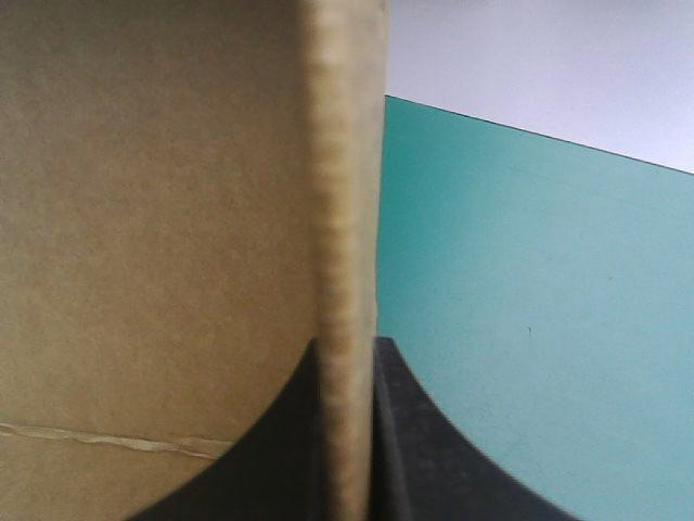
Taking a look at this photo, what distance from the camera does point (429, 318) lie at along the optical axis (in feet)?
1.594

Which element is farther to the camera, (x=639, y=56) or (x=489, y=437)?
(x=639, y=56)

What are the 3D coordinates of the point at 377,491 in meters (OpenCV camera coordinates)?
(0.005, 0.040, 0.084)

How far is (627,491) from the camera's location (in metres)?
0.388

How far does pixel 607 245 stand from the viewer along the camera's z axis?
49.0 centimetres

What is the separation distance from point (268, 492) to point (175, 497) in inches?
0.43

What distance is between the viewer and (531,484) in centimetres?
40.3

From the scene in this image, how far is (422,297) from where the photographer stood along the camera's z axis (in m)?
0.498

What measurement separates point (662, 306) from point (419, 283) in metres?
0.203

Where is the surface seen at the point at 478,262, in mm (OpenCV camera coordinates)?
(125, 25, 506)

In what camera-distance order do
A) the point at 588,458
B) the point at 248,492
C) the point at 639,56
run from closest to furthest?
the point at 248,492 < the point at 588,458 < the point at 639,56

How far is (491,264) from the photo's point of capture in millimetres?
502

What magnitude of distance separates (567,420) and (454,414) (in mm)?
86

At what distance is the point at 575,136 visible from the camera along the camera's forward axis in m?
0.555

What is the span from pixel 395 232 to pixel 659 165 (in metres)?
0.262

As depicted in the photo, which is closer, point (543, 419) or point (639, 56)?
point (543, 419)

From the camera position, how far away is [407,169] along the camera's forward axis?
577 mm

